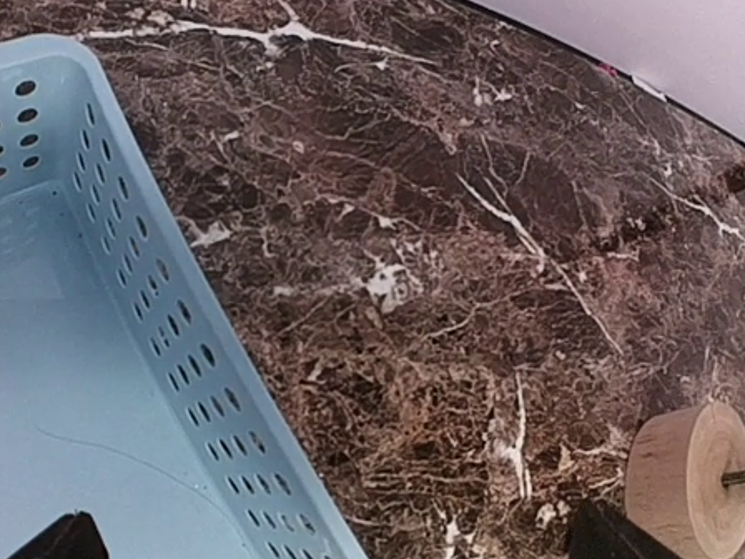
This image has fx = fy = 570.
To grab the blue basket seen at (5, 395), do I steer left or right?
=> left
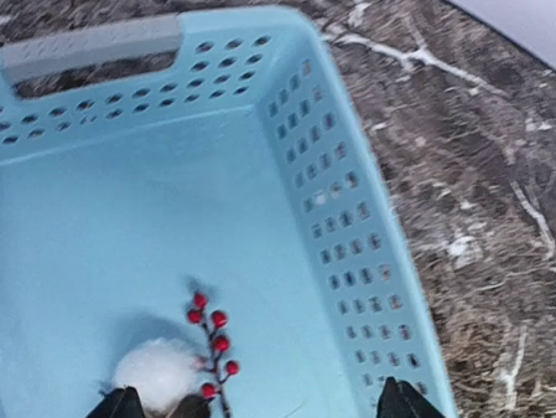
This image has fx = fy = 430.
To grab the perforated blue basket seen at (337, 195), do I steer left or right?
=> right
